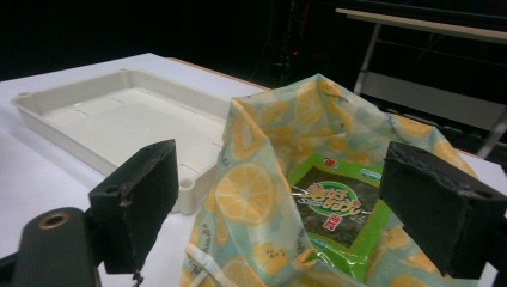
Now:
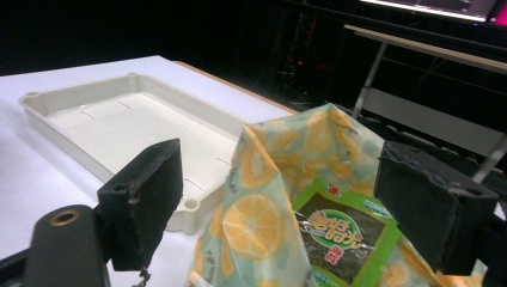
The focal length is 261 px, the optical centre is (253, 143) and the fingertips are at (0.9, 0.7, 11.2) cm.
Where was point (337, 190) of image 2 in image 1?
[334, 162]
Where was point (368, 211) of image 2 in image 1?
[366, 179]
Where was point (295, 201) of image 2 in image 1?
[292, 176]
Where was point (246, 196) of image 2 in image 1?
[237, 166]
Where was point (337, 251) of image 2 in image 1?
[336, 219]
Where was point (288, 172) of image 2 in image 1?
[284, 149]
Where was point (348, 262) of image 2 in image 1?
[347, 228]
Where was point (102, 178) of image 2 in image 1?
[100, 170]
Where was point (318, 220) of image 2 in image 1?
[315, 192]
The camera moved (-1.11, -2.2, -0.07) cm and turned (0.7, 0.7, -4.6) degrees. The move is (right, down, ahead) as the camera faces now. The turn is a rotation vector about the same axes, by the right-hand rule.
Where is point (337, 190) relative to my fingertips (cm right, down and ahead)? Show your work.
Same point in image 1: (334, 162)
Lens distortion: small
With the camera's turn undone = (334, 162) rotated by (-0.7, -0.7, 4.6) degrees = (329, 171)
Parallax in y = 171 - 190 = -19 px
Pixels from centre = 171 - 143 = 28 px
Depth = (focal length * move down - pixels from centre * move ahead) / parallax = (261 * (-2.2) - 28 * (-0.07)) / (-19) = (-574.2 - (-1.96)) / (-19) = -572.24 / (-19) = 30.1 cm
Right of the camera = (x - centre x) * depth / focal length = (337 - 253) * 30.1 / 261 = 9.7 cm
Down from the camera = (y - centre y) * depth / focal length = (190 - 143) * 30.1 / 261 = 5.4 cm
From the fingertips = (right, down, depth) - fingertips = (9.7, 5.4, 30.1) - (0.9, 0.7, 11.2) = (8.8, 4.7, 18.9) cm
If I closed now, would that point be between the fingertips? no
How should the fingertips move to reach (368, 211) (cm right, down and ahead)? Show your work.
Same point in image 1: (366, 179)
Lens distortion: small
With the camera's turn undone = (366, 179) rotated by (-0.7, -0.7, 4.6) degrees = (359, 191)
Parallax in y = 191 - 211 = -20 px
Pixels from centre = 191 - 143 = 48 px
Depth = (focal length * move down - pixels from centre * move ahead) / parallax = (261 * (-2.2) - 48 * (-0.07)) / (-20) = (-574.2 - (-3.36)) / (-20) = -570.84 / (-20) = 28.5 cm
Right of the camera ~ 12.8 cm
Down from the camera ~ 7.5 cm
From the fingertips = (right, down, depth) - fingertips = (12.8, 7.5, 28.5) - (0.9, 0.7, 11.2) = (11.9, 6.8, 17.3) cm
If I closed now, would that point be between the fingertips? no
